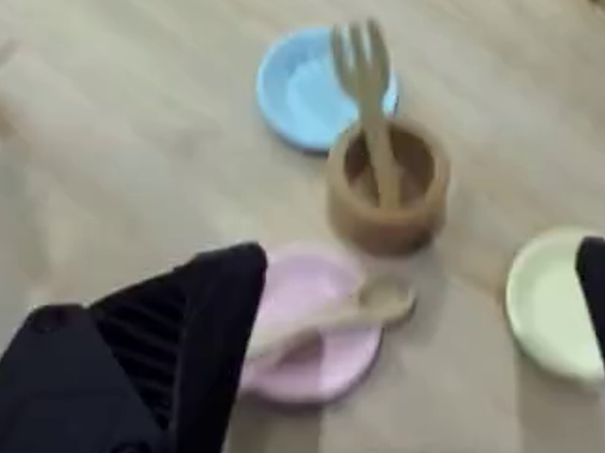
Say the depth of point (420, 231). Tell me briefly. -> 0.333 m from the camera.
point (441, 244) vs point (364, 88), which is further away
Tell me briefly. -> I'd go with point (441, 244).
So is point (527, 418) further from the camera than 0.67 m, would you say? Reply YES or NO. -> NO
